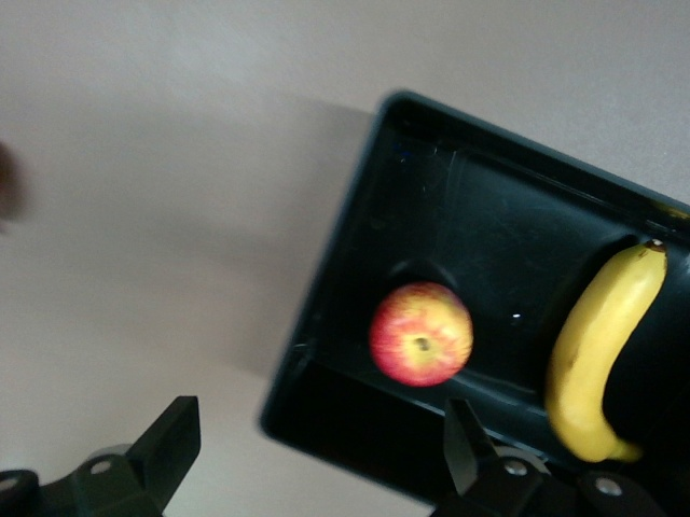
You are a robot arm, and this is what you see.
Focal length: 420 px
Which horizontal direction in the image must a gripper holding the curved yellow banana go to deliver it to the red-and-yellow apple, right or left?
=> left
After mirroring the image left-to-right, is the curved yellow banana on the right or left side?
=> left
